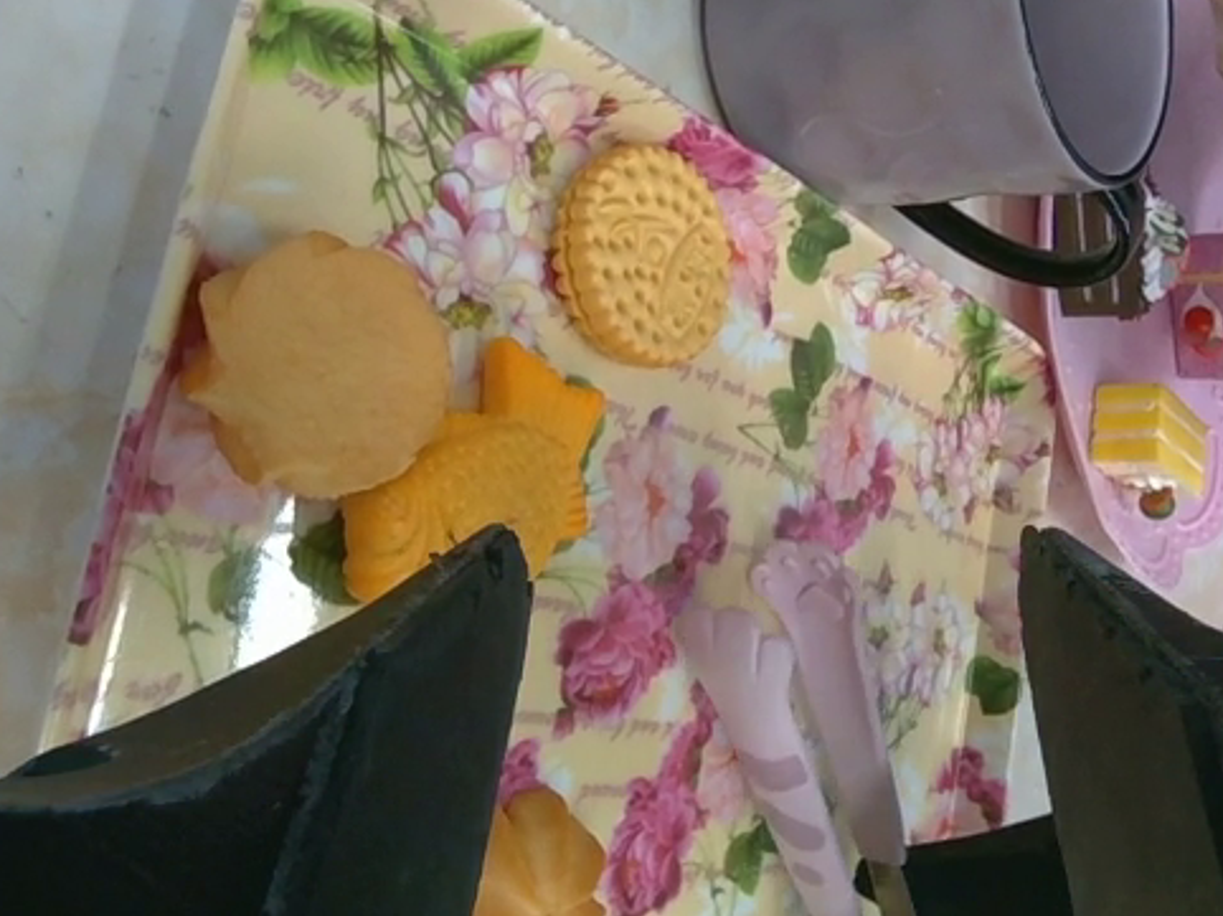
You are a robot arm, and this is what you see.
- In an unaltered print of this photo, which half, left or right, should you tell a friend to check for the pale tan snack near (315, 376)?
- left
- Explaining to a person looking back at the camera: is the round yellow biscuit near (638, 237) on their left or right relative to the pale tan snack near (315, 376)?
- left
